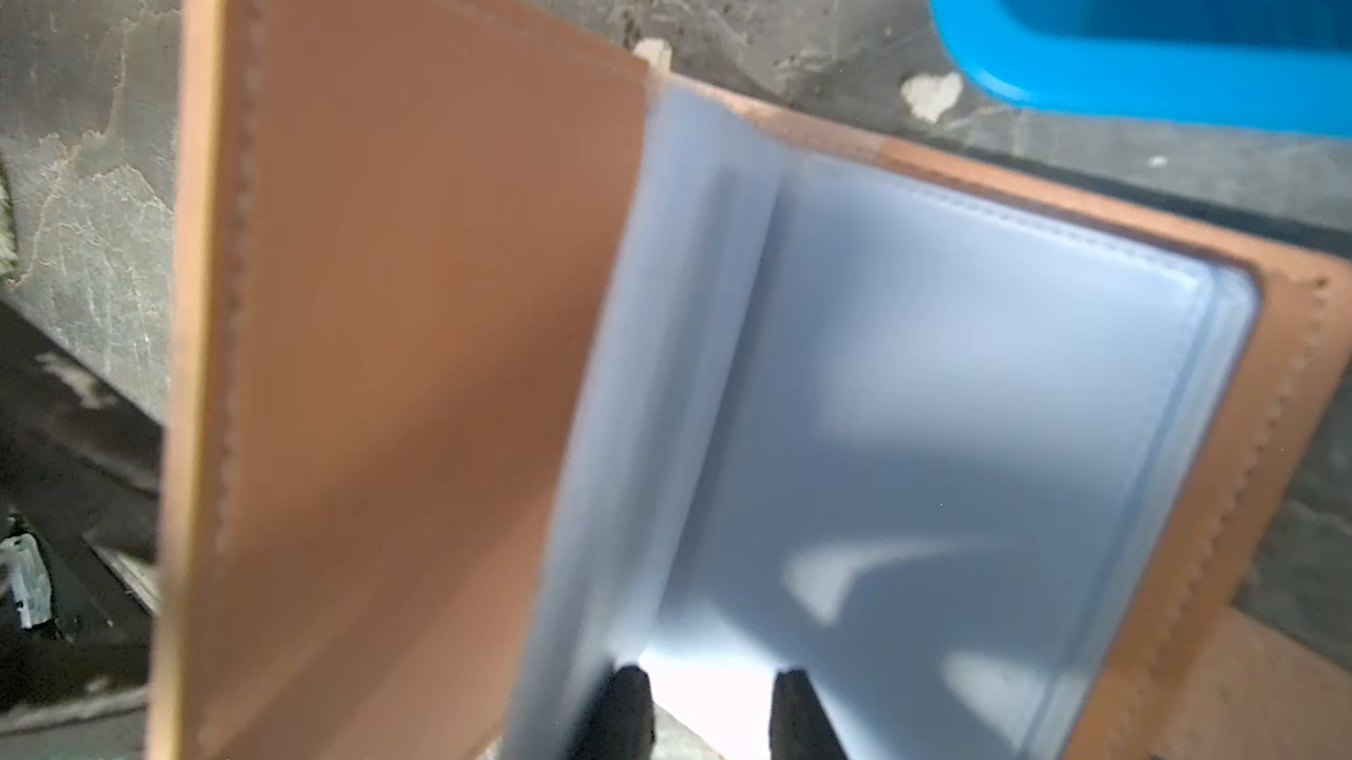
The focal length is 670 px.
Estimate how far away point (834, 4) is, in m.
0.10
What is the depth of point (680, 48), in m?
0.12
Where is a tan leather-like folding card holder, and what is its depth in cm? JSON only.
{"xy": [756, 421], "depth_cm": 11.2}
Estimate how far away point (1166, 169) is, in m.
0.09
